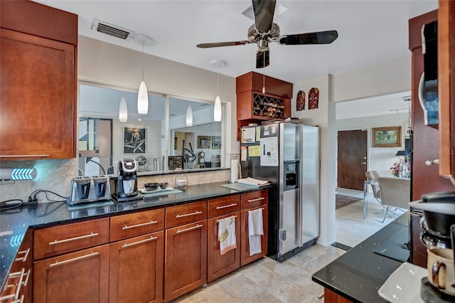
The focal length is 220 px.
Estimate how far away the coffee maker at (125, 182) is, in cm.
199.4
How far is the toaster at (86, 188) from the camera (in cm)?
186.3
